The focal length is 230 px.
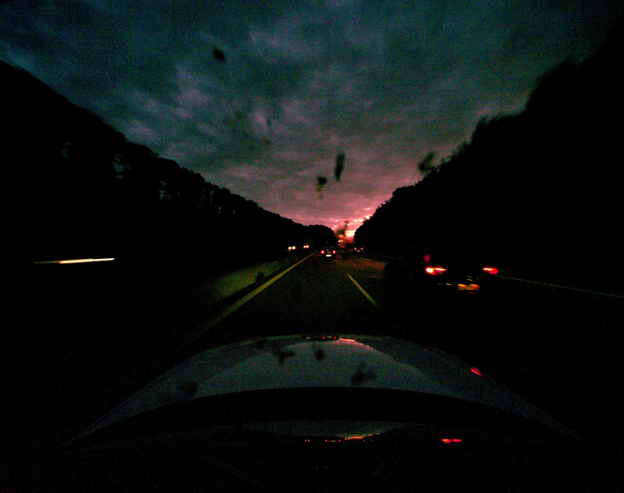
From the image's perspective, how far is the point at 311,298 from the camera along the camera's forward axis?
6765mm

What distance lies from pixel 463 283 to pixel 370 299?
270 centimetres

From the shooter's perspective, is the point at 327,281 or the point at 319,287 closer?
the point at 319,287

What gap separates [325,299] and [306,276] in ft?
16.0

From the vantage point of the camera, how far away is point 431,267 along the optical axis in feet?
17.6

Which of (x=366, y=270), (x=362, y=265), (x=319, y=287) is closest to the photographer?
(x=319, y=287)

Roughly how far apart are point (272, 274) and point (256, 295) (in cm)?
531

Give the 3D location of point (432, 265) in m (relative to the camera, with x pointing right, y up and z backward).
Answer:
(2.70, -0.46, -5.42)

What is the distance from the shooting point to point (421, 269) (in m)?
5.73

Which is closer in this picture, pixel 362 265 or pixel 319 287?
pixel 319 287

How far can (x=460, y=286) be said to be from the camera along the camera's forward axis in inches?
169

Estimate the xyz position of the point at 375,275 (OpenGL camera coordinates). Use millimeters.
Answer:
(3070, -1532, -12172)

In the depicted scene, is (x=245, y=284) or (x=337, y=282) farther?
(x=337, y=282)

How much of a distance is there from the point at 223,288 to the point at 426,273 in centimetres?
561

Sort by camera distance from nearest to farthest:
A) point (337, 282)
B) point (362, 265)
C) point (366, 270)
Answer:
point (337, 282)
point (366, 270)
point (362, 265)

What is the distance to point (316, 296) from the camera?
7.02m

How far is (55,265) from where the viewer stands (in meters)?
19.8

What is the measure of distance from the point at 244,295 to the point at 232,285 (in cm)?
84

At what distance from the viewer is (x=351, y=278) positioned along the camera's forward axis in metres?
10.7

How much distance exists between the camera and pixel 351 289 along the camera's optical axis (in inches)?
312

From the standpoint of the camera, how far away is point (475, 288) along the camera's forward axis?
4.15 metres

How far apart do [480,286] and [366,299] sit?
2962 millimetres

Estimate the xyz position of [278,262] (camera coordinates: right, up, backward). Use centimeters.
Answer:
(-263, -115, -1614)
